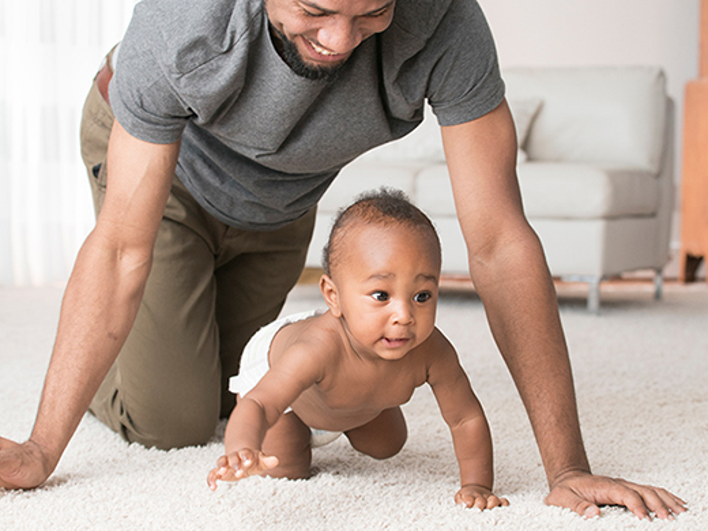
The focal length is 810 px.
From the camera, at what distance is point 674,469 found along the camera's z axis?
3.80ft

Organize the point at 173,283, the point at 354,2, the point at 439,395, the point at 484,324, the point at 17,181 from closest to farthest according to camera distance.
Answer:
the point at 354,2, the point at 439,395, the point at 173,283, the point at 484,324, the point at 17,181

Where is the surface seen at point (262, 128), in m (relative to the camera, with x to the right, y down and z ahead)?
(-0.12, -0.18, 1.08)

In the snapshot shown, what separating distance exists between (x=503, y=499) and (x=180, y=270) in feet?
2.15

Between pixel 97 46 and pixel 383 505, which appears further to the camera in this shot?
pixel 97 46

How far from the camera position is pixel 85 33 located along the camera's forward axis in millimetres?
3740

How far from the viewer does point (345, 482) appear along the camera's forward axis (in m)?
1.10

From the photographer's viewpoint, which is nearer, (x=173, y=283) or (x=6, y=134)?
(x=173, y=283)

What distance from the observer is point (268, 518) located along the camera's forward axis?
962 mm

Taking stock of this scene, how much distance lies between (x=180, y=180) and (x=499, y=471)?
682mm

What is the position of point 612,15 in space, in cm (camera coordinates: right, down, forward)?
(135, -130, 422)

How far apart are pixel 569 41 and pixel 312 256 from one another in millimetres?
2178

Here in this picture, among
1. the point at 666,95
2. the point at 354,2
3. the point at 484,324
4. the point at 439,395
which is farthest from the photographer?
the point at 666,95

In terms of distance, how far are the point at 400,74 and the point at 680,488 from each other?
2.16 ft

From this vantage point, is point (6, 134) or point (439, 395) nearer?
point (439, 395)

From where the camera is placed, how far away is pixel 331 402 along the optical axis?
41.2 inches

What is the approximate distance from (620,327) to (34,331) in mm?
1788

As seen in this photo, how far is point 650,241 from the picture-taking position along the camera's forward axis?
3.00 metres

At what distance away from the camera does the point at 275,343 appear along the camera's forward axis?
1118 millimetres

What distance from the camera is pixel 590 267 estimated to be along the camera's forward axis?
8.96 ft

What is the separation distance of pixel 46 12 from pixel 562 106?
2.31 metres

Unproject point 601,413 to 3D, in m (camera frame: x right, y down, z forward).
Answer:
(0.46, 0.27, 1.50)

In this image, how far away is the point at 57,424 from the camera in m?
1.04
